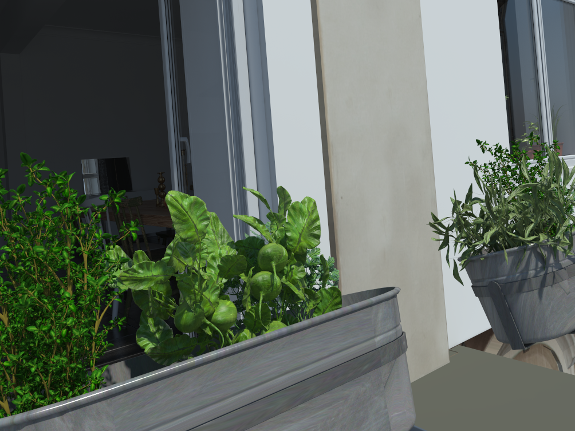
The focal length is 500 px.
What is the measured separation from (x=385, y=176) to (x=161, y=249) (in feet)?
6.13

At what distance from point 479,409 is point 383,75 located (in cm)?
132

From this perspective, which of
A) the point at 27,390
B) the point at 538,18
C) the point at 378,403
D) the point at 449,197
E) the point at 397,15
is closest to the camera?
the point at 27,390

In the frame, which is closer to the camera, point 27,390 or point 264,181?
point 27,390

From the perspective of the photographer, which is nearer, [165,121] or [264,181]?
[264,181]

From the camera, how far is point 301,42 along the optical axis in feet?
6.18

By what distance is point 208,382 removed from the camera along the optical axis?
450 millimetres

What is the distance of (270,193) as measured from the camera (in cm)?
187

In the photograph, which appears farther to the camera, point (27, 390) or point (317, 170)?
point (317, 170)

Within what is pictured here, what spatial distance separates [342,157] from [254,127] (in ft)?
1.16

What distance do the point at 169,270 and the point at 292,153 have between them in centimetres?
143

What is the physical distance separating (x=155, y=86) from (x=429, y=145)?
21.0 ft

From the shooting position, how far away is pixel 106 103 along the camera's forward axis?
24.0 ft

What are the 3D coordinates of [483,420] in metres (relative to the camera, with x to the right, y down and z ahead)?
(0.68, 0.71, 1.84)

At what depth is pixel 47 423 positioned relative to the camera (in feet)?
1.24

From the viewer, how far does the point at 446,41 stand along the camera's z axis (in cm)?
247

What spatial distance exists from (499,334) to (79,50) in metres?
7.47

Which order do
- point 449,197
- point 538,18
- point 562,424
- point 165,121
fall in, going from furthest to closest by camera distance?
point 165,121 > point 538,18 > point 449,197 > point 562,424

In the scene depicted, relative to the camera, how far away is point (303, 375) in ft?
1.68

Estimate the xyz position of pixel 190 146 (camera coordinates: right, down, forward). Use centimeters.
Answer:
(-274, -195, 1411)

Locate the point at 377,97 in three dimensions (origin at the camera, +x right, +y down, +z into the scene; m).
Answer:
(0.37, -0.48, 2.02)

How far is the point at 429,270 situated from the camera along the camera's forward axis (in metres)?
2.25

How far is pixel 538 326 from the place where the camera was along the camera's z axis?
84 centimetres
